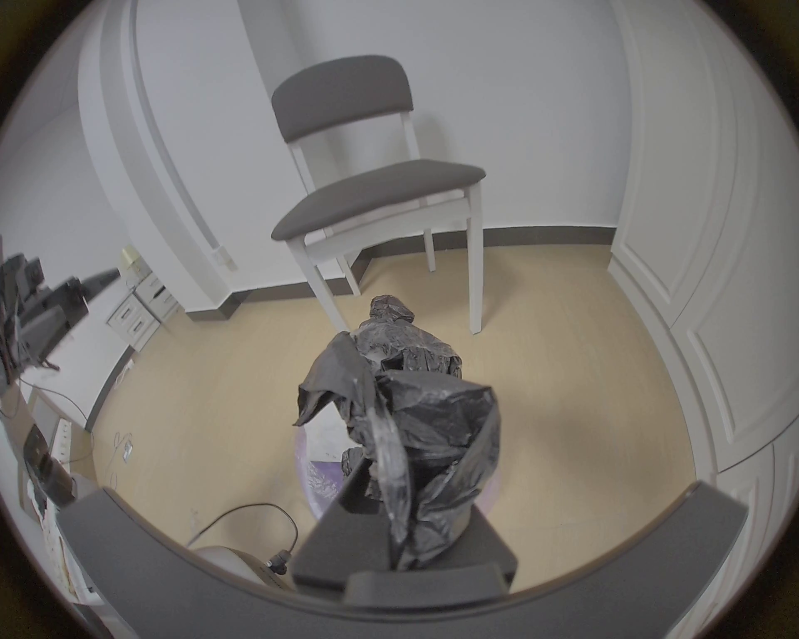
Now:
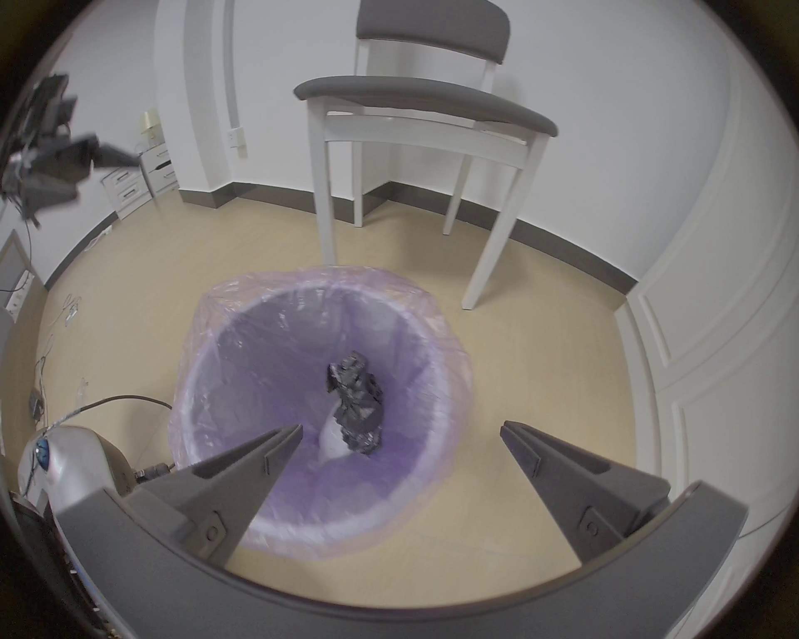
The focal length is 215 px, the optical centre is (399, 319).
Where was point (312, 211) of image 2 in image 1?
[313, 296]
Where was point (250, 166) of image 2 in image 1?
[243, 275]
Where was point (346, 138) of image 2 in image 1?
[329, 258]
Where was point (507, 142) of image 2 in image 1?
[450, 202]
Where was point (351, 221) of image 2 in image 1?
[350, 293]
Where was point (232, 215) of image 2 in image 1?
[245, 322]
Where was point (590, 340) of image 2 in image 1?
[594, 307]
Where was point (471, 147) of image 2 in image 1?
[424, 221]
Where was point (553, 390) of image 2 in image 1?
[575, 370]
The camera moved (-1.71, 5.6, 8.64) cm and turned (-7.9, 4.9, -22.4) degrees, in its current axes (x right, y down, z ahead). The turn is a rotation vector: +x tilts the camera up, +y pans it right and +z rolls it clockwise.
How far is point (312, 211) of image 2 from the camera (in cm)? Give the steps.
In image 1: (313, 296)
Lens distortion: too large to triangulate
Depth by eye ≈ 78.9 cm
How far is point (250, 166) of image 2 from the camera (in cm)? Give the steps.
In image 1: (243, 275)
Lens distortion: too large to triangulate
Depth by eye ≈ 73.0 cm
